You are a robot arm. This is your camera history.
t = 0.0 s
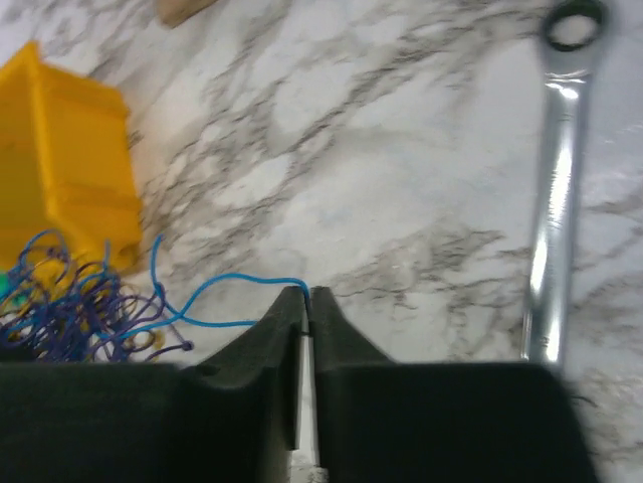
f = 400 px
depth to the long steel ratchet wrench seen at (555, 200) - 7.6 inches
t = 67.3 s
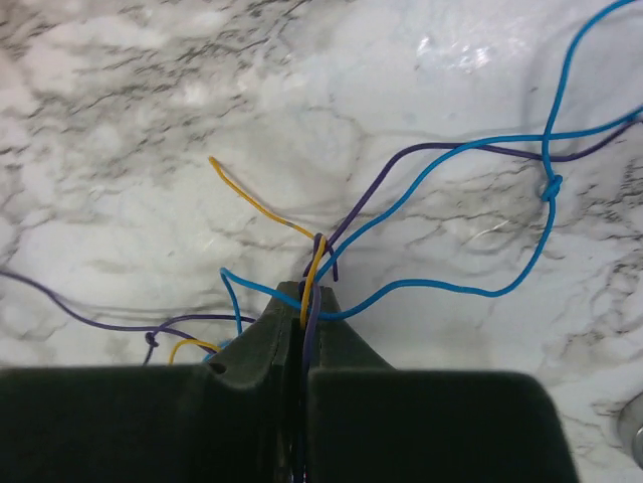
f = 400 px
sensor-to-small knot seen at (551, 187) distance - 5.2 inches
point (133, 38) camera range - 5.4 inches
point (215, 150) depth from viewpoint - 5.7 inches
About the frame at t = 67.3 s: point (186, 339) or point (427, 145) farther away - point (186, 339)
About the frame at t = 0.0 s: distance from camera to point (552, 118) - 7.7 inches
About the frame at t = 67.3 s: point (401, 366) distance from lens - 6.4 inches
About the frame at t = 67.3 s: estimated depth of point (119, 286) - 6.8 inches
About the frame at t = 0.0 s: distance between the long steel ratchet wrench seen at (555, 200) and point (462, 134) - 2.4 inches
